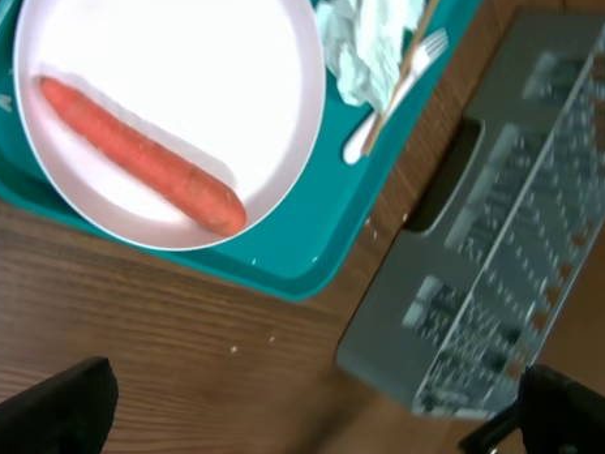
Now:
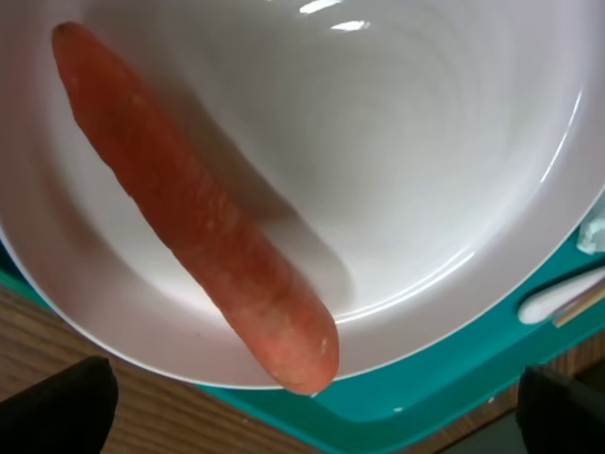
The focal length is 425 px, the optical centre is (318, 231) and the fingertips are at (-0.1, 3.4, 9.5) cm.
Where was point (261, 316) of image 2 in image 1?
[187, 187]
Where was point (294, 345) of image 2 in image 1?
[211, 197]
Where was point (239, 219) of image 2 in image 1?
[154, 142]
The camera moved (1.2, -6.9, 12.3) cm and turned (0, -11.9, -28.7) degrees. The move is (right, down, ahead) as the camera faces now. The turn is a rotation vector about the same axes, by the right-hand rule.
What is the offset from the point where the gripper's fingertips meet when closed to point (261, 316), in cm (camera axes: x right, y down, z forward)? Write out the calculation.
In image 1: (187, 187)
Lens distortion: small
Without the rotation = (187, 187) rotated by (0, 11.9, 28.7) degrees = (311, 154)
Shift in y = 154 - 316 = -162 px
Pixels from centre = 154 - 231 = -77 px
Depth = (focal length · move down - pixels from centre · move ahead) / shift = (425 · (-6.9) - (-77) · 12.3) / (-162) = (-2932.5 - (-947.1)) / (-162) = -1985.4 / (-162) = 12.3 cm
Right of the camera = (x - centre x) · depth / focal length = (261 - 318) · 12.3 / 425 = -1.6 cm
Down from the camera = (y - centre y) · depth / focal length = (316 - 231) · 12.3 / 425 = 2.5 cm
From the fingertips = (right, down, depth) - fingertips = (-1.6, 2.5, 12.3) - (-0.1, 3.4, 9.5) = (-1.5, -0.9, 2.8) cm
Is that point where the fingertips would close? no
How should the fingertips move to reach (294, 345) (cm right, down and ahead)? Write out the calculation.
In image 1: (211, 197)
Lens distortion: small
Without the rotation = (211, 197) rotated by (0, 11.9, 28.7) degrees = (326, 173)
Shift in y = 173 - 345 = -172 px
Pixels from centre = 173 - 231 = -58 px
Depth = (focal length · move down - pixels from centre · move ahead) / shift = (425 · (-6.9) - (-58) · 12.3) / (-172) = (-2932.5 - (-713.4)) / (-172) = -2219.1 / (-172) = 12.9 cm
Right of the camera = (x - centre x) · depth / focal length = (294 - 318) · 12.9 / 425 = -0.7 cm
Down from the camera = (y - centre y) · depth / focal length = (345 - 231) · 12.9 / 425 = 3.5 cm
From the fingertips = (right, down, depth) - fingertips = (-0.7, 3.5, 12.9) - (-0.1, 3.4, 9.5) = (-0.6, 0.1, 3.4) cm
Is that point where the fingertips would close? no
